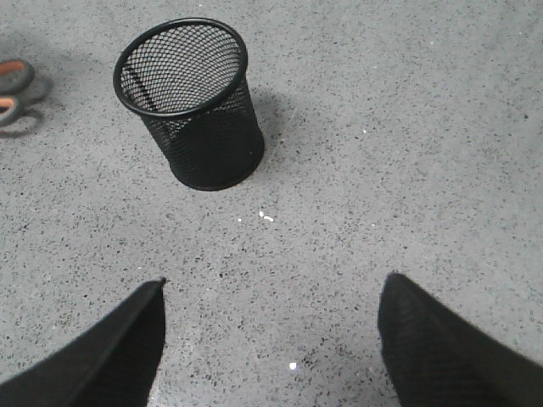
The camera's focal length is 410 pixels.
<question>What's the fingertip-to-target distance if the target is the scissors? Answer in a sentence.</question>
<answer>It measures 0.443 m.</answer>
